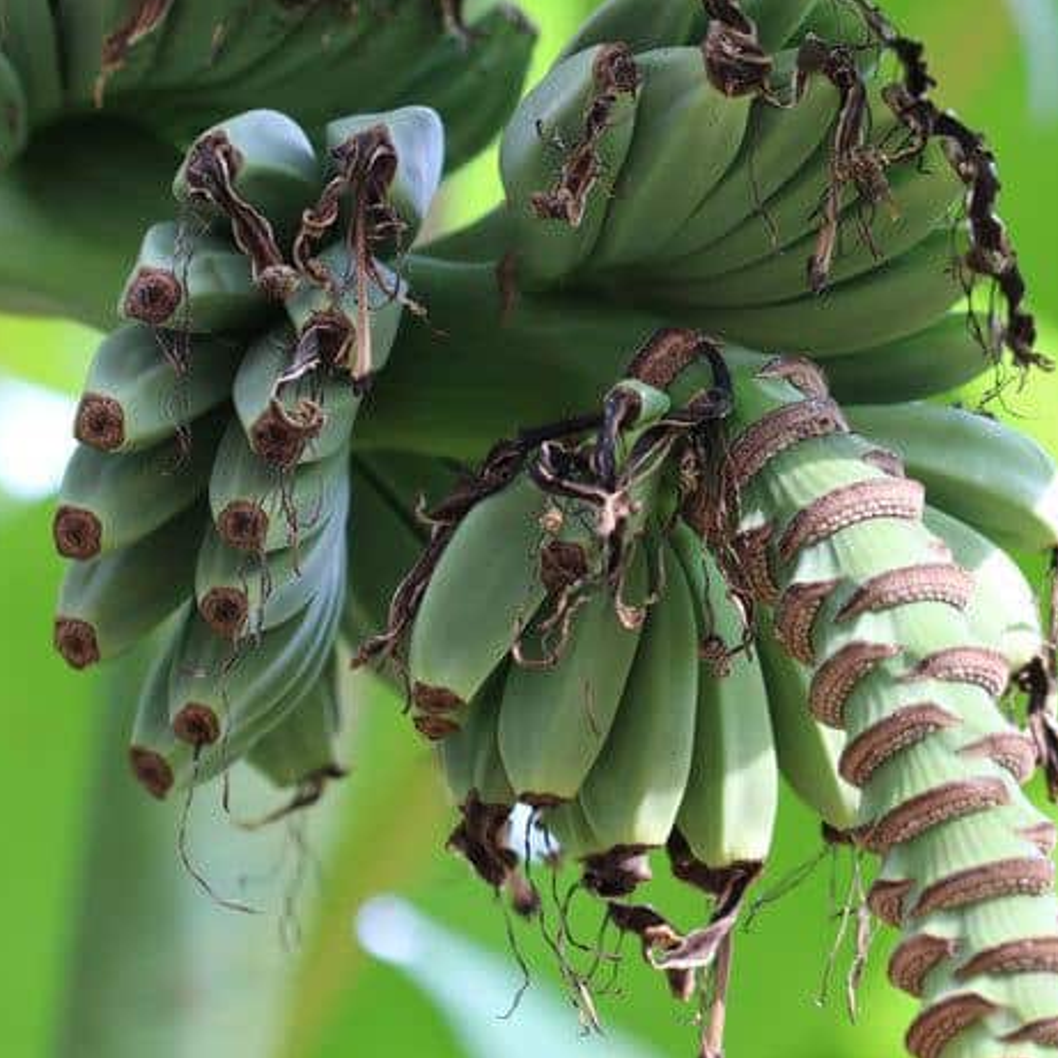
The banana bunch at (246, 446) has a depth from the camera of 1.10 m.
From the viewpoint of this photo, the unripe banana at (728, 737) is 1.10 m away.
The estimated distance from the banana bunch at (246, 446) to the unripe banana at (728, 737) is 0.17 m.
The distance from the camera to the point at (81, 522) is 1.09 m.
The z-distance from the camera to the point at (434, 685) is 1.06 m.
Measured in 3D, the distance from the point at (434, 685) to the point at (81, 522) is 0.12 m.
